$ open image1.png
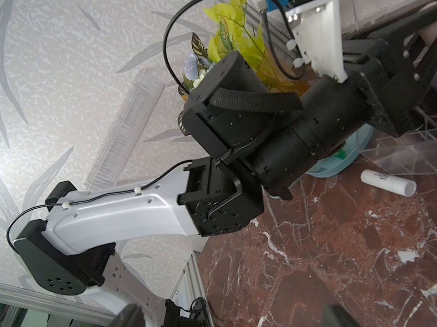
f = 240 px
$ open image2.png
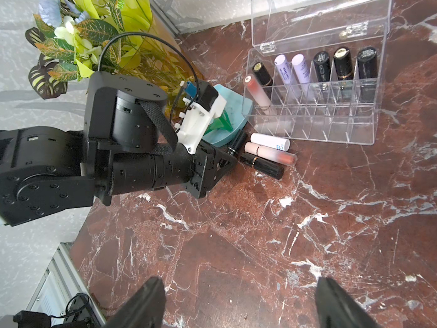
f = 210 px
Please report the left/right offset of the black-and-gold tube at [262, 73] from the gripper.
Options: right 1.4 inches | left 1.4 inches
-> right 1.4 inches
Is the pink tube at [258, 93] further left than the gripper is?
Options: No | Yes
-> No
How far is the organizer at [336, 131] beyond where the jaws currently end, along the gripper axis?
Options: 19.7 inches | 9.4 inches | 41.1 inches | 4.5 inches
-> 9.4 inches
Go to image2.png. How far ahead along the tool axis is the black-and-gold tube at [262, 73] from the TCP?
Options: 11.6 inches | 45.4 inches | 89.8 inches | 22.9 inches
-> 11.6 inches
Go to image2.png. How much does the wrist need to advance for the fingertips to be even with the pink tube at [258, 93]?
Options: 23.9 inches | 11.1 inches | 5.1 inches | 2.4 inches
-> 11.1 inches
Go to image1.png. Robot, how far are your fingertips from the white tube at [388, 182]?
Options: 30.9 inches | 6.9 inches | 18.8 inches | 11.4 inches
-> 11.4 inches
